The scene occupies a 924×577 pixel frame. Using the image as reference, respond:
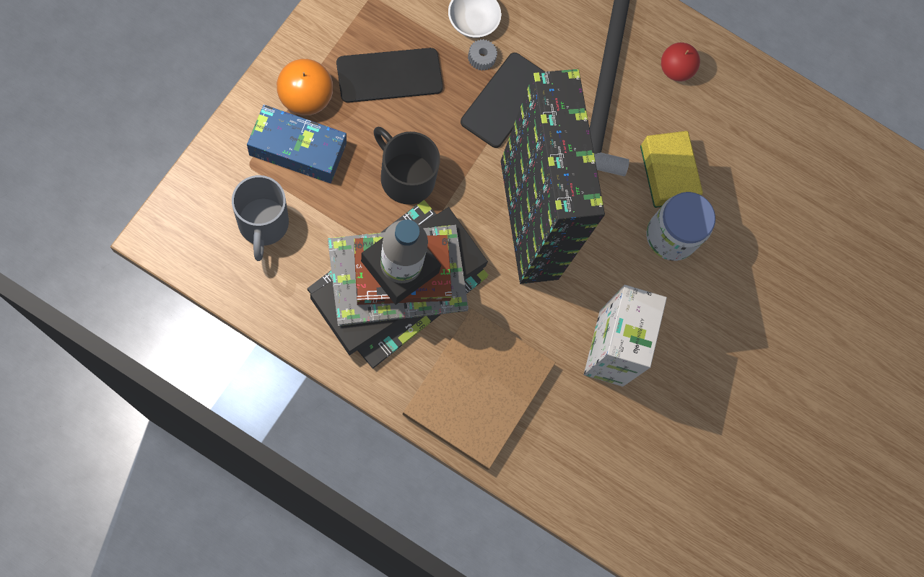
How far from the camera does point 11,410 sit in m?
2.407

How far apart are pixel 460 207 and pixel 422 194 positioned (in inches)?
2.66

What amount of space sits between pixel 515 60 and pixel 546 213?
409 mm

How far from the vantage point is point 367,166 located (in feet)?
5.435

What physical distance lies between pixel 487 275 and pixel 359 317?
0.205 metres

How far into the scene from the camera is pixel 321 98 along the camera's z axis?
161.5cm

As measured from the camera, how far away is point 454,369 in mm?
1571

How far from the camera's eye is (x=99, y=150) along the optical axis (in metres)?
2.578

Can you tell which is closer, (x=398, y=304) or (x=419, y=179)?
(x=398, y=304)

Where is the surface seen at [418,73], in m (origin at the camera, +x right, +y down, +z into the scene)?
(-0.067, -0.329, 1.695)

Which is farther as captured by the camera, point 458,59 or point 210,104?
point 210,104

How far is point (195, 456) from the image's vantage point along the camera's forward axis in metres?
2.423

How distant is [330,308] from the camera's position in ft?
5.100

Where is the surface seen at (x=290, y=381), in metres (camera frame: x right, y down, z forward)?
(-0.385, 0.210, 2.486)

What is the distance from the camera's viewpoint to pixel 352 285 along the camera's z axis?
1555 millimetres

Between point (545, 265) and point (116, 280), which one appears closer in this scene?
point (545, 265)

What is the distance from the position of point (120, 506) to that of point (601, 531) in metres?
1.250
